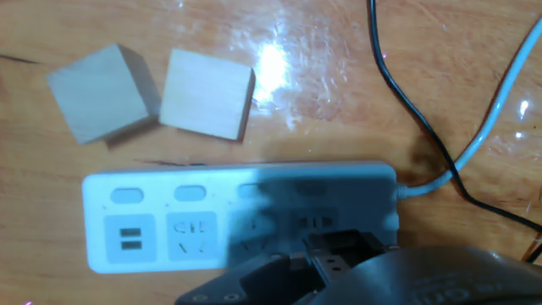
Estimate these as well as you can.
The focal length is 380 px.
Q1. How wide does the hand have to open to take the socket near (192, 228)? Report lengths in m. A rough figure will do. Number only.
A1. 0.03

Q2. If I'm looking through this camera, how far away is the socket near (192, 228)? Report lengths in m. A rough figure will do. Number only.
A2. 0.26

